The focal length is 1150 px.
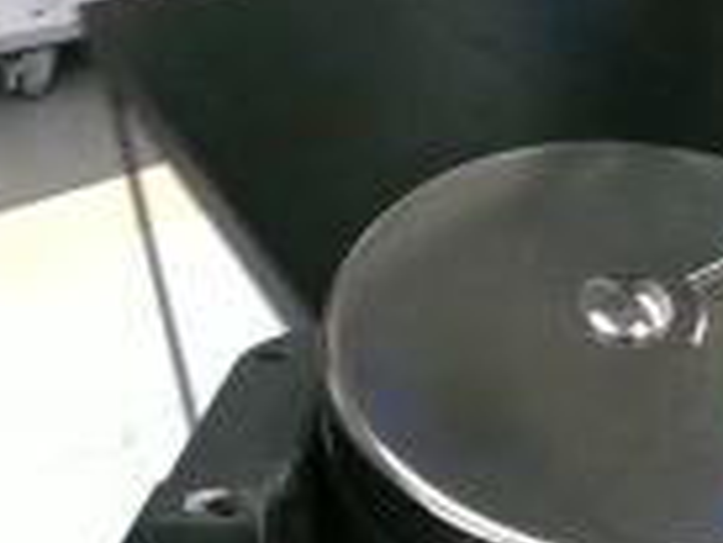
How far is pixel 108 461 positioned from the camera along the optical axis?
501 millimetres

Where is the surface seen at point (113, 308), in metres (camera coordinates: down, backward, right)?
(0.019, -0.583, -0.120)

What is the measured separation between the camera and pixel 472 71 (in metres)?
0.311

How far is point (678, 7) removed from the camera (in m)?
0.334

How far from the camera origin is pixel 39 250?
0.649 metres

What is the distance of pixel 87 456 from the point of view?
0.506 metres

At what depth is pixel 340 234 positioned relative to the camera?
0.257 metres

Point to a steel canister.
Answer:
(604, 508)

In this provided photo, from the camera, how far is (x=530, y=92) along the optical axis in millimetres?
300

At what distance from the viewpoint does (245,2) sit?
35.0cm
